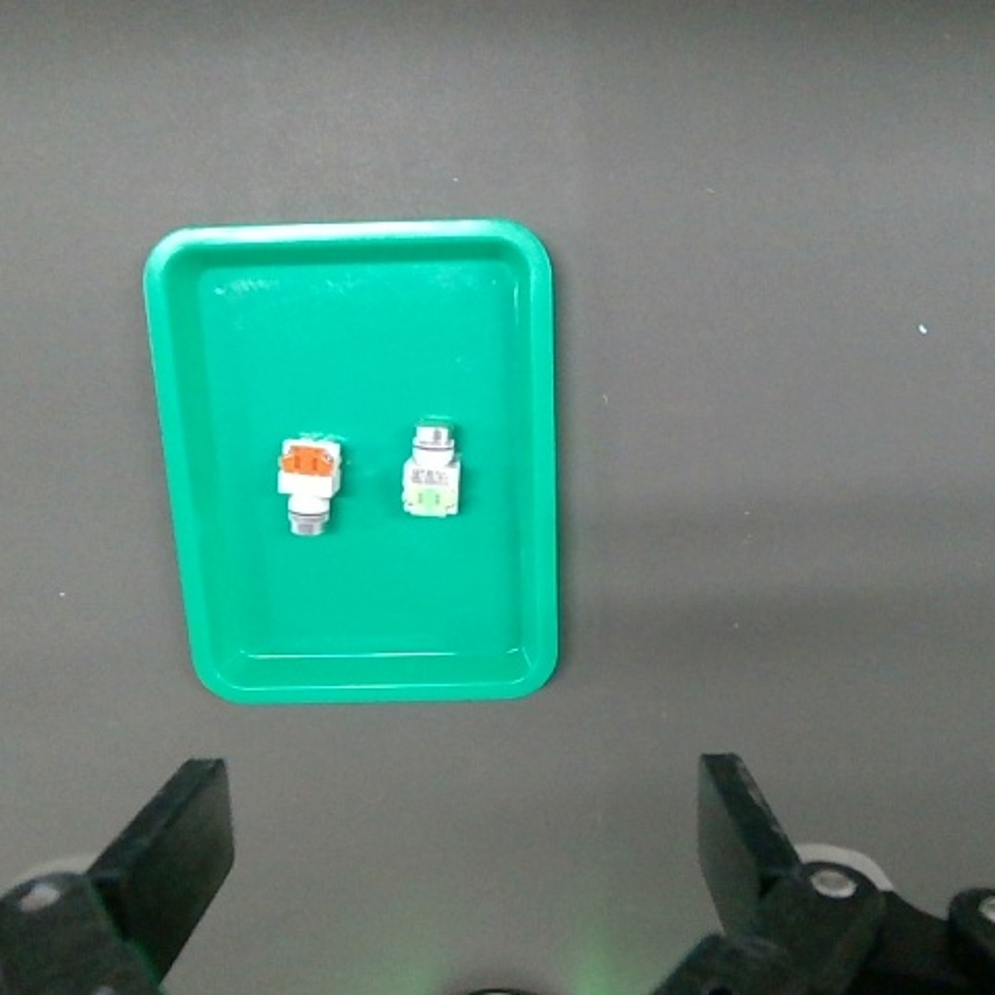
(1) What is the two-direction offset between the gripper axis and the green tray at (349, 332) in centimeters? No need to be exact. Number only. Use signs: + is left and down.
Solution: [+11, -15]
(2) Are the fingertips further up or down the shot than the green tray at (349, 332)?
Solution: Down
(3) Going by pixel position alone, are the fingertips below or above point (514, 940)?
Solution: Above
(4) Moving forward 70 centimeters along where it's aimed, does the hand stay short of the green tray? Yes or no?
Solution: No
